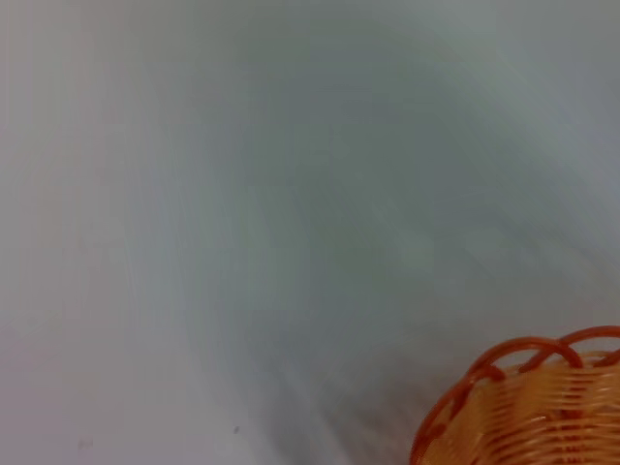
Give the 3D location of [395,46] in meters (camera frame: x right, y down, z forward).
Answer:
(0.046, -0.095, 0.298)

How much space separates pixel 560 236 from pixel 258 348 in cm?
14.4

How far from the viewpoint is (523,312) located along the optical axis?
0.254 meters

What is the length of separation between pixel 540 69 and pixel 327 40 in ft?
0.357

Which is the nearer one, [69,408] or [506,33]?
[69,408]

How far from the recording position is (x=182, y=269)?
0.802 ft

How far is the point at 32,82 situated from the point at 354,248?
0.522 ft

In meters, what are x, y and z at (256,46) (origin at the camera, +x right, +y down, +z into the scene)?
(-0.022, -0.090, 0.281)

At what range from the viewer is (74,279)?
240mm

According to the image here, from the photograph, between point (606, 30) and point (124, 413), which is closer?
point (124, 413)

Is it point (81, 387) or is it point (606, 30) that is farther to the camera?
point (606, 30)

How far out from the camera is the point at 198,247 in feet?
0.813

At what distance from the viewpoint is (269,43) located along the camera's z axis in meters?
0.283

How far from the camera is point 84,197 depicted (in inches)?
9.84

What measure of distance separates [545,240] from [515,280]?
0.024m

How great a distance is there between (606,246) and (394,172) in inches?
3.92

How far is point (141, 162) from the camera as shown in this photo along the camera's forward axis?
10.11 inches

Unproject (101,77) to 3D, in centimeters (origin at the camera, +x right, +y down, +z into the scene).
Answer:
(-9.0, -7.1, 26.6)

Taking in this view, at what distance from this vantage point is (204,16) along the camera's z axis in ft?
0.923

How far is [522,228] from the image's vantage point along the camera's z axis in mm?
266

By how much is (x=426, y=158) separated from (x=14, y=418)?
204 millimetres
